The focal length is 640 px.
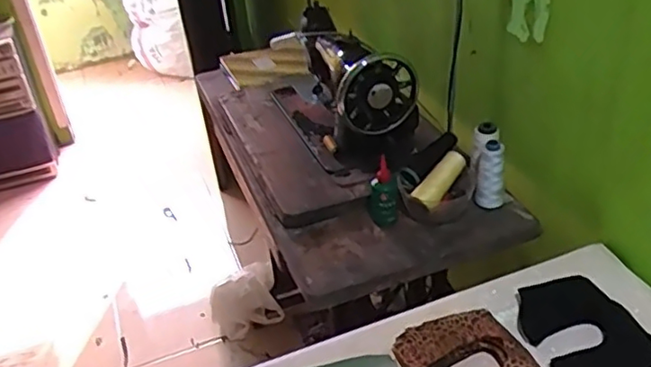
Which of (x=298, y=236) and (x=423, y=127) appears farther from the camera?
(x=423, y=127)

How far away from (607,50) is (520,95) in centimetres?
22.8

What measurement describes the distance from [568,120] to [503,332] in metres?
0.369

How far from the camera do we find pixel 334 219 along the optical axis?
41.67 inches

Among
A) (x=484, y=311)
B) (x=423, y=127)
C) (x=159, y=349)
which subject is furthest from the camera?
(x=159, y=349)

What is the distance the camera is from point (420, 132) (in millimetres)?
1215

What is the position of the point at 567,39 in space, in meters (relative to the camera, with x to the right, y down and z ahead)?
(0.356, -0.212, 0.933)

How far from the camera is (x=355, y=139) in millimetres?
1099

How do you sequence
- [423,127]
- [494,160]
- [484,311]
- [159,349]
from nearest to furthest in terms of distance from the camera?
[484,311], [494,160], [423,127], [159,349]

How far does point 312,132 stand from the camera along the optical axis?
1.268 metres

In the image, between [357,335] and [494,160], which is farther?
[494,160]

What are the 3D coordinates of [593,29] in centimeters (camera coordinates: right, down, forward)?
(36.8, -21.2, 87.4)

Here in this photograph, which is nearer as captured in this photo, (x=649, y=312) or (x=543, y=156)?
(x=649, y=312)

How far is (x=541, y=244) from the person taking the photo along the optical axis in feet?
3.513

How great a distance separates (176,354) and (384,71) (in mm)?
1206

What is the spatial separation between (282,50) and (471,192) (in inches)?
28.68

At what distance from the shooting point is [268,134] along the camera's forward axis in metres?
1.325

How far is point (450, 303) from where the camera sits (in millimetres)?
862

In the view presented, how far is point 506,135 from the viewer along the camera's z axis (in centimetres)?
113.7

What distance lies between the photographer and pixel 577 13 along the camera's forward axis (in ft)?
2.938

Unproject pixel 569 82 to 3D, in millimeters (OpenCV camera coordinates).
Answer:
(367, -152, 955)

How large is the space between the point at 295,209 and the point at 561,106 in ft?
1.519

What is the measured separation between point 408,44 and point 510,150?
431mm
